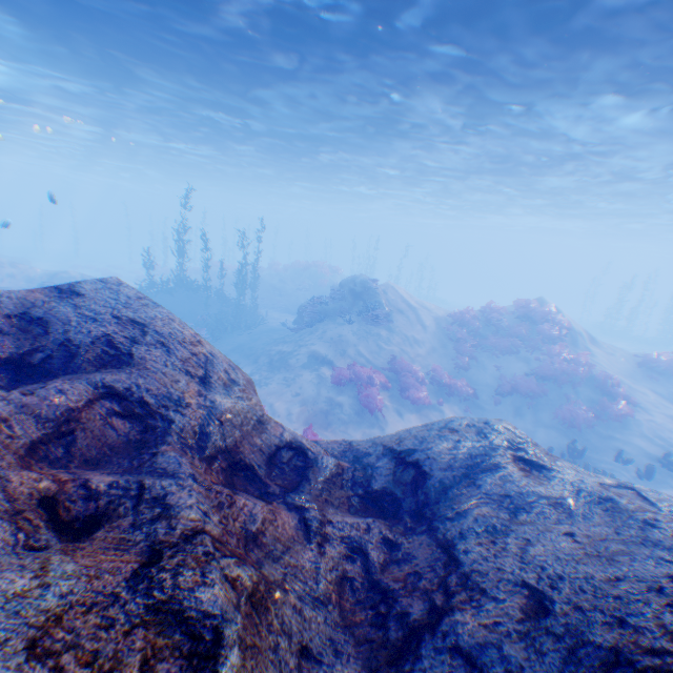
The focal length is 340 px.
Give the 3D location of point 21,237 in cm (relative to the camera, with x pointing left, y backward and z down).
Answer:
(7060, -7544, -2228)

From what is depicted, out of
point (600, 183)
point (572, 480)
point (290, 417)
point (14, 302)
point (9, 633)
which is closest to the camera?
point (9, 633)

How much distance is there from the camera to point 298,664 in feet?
8.97

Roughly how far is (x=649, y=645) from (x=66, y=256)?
67518mm

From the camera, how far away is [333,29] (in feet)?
34.2

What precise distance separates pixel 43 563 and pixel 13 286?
84.6ft

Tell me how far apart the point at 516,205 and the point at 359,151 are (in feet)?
71.9

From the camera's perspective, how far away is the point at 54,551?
91.4 inches

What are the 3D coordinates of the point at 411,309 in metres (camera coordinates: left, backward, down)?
(-4.42, -19.78, -1.58)

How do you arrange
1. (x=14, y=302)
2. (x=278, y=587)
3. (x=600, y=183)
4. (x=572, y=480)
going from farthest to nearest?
(x=600, y=183) > (x=572, y=480) > (x=14, y=302) > (x=278, y=587)

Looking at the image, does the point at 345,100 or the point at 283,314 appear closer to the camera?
the point at 345,100

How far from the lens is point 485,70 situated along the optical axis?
11641mm

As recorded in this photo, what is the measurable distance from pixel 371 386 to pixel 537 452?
8.78 metres

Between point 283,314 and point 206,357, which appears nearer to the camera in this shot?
point 206,357

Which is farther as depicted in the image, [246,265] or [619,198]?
[619,198]

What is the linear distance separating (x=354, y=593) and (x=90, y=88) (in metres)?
24.8

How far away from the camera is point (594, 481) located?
5656 mm

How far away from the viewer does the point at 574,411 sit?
14.3 meters

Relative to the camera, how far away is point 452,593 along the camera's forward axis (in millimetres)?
3484

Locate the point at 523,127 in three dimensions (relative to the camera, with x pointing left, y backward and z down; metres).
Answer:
(-8.84, -15.95, -9.89)

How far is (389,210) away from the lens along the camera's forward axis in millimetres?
53875

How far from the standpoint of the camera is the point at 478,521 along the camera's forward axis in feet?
14.7

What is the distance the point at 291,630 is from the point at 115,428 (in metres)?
2.65
